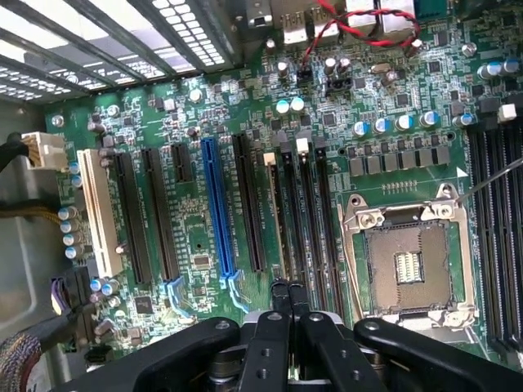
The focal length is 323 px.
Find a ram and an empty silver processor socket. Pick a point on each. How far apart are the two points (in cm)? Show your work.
Ram: at (278, 221), depth ≈ 21.0 cm
Empty silver processor socket: at (406, 265), depth ≈ 20.6 cm
Gap in the image plane ≈ 8.7 cm
Depth gap = 21.0 - 20.6 = 0.4 cm
Distance = sqrt(gap in the image plane^2 + depth gap^2) = sqrt(8.7^2 + 0.4^2) = 8.7 cm
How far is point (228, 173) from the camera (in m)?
0.214
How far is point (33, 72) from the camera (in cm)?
17.0
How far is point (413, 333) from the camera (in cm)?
9.8
